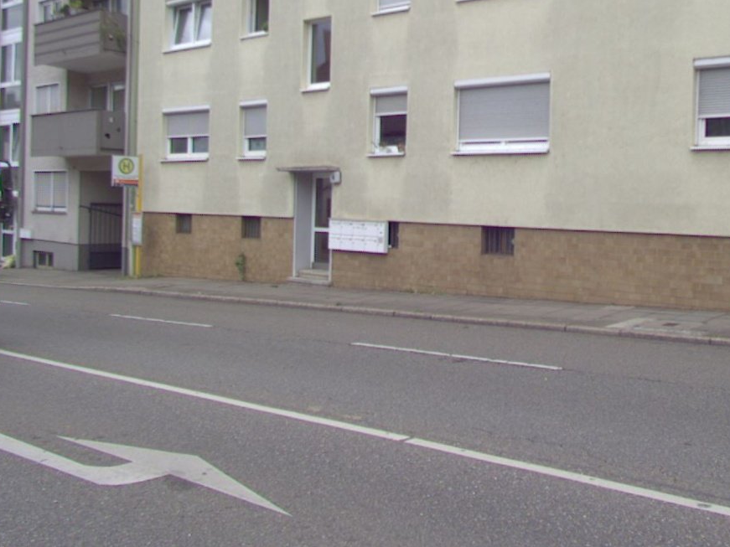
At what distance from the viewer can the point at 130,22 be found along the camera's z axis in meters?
24.4

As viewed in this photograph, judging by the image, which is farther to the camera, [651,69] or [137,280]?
[137,280]

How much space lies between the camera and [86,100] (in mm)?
27743

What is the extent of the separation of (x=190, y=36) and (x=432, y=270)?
10358 millimetres

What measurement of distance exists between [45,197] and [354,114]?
14.8 metres

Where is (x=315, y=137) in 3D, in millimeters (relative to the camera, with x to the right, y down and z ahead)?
(-1088, -2966, 18819)

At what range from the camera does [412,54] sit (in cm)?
1661

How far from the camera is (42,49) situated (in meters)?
26.2

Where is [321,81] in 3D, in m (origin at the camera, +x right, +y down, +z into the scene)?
(-1.04, -4.55, 20.33)

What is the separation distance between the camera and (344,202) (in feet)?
59.7

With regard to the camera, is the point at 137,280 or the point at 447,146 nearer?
the point at 447,146

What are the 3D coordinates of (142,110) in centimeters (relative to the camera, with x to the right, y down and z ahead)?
(-616, -445, 2391)

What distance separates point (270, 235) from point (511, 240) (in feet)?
22.9

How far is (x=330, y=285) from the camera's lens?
18.6 metres

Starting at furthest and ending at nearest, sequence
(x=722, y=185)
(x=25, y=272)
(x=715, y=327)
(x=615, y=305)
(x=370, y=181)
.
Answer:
(x=25, y=272) > (x=370, y=181) > (x=615, y=305) > (x=722, y=185) > (x=715, y=327)

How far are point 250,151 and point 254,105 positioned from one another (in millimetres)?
1226

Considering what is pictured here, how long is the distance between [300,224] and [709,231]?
9.88 m

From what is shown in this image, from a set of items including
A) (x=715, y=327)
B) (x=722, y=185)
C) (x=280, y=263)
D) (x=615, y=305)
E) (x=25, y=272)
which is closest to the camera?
(x=715, y=327)

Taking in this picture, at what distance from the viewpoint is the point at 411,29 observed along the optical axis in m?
16.6

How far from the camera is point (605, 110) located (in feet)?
44.5

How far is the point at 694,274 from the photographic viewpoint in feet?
41.6

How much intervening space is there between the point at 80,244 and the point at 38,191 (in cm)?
329

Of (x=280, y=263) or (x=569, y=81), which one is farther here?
(x=280, y=263)
